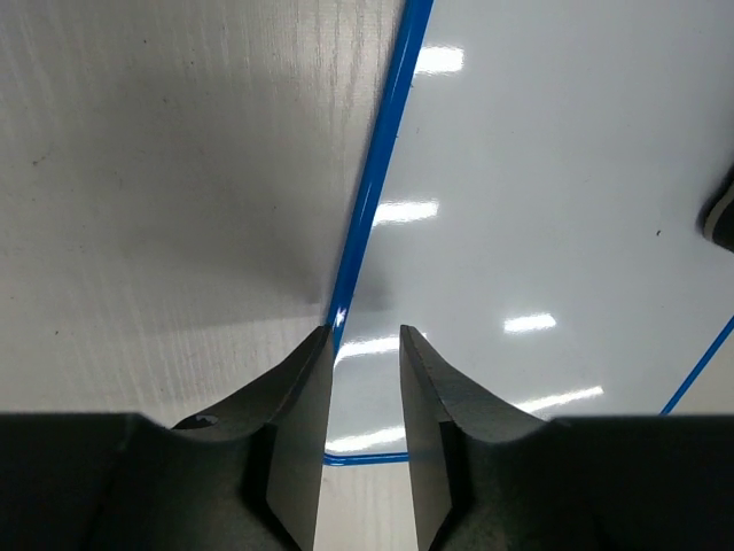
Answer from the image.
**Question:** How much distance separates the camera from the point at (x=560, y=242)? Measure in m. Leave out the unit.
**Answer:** 0.167

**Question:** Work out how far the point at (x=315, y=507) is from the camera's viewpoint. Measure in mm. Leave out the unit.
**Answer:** 106

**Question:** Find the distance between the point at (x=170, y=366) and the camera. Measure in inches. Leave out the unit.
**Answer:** 6.1

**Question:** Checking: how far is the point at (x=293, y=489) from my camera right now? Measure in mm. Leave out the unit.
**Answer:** 75

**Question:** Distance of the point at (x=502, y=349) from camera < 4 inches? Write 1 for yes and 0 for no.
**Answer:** 0

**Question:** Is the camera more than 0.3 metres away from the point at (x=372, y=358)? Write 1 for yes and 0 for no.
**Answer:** 0

